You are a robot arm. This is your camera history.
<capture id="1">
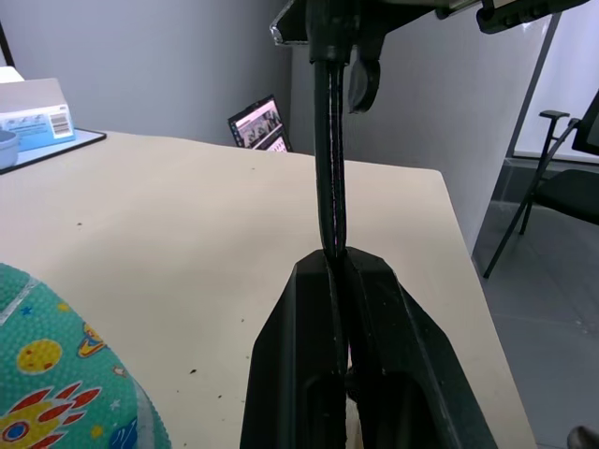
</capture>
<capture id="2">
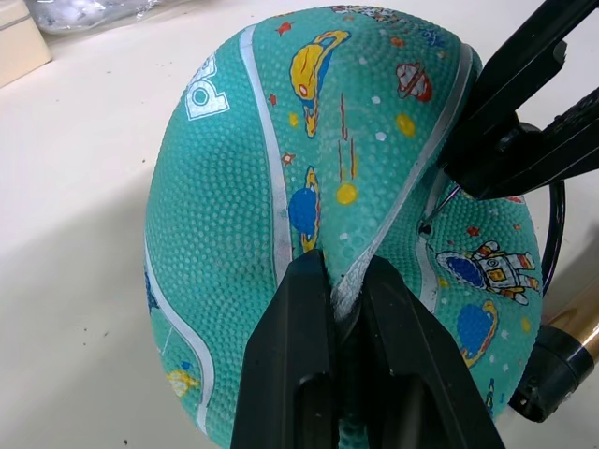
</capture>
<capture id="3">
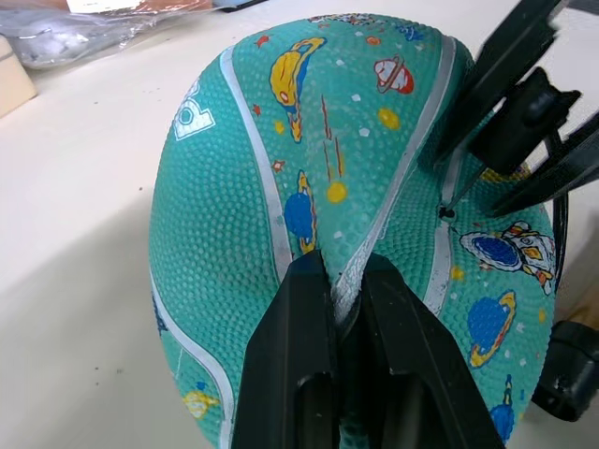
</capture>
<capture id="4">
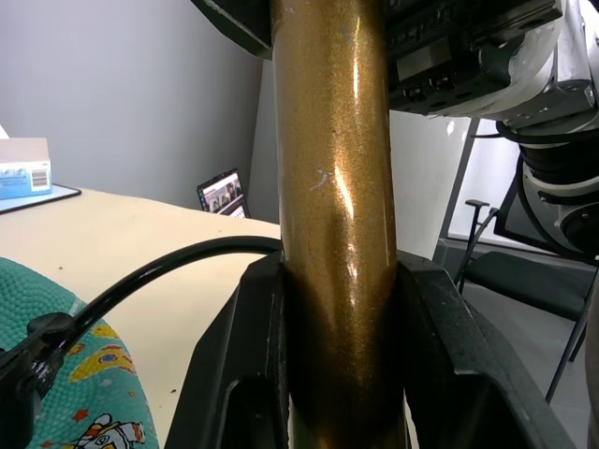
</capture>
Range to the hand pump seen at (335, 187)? around 7.5 centimeters
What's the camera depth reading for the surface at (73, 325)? around 12.7 centimeters
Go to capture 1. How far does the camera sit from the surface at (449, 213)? around 44.7 centimeters
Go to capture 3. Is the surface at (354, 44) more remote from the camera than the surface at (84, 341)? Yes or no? no
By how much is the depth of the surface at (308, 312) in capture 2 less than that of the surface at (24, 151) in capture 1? 46.8 centimeters
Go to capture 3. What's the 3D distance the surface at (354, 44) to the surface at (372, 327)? around 8.0 centimeters
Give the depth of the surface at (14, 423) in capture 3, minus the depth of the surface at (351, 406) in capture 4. 9.9 centimeters
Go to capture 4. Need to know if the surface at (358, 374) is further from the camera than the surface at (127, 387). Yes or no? no
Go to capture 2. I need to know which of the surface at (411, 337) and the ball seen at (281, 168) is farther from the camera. the ball seen at (281, 168)
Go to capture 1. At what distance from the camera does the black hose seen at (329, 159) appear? around 9.5 centimeters
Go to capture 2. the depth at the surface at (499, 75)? around 10.4 centimeters
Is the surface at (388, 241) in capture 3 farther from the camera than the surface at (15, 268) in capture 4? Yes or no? no
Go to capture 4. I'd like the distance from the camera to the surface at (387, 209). around 7.9 centimeters
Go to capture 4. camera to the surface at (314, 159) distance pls around 7.6 centimeters
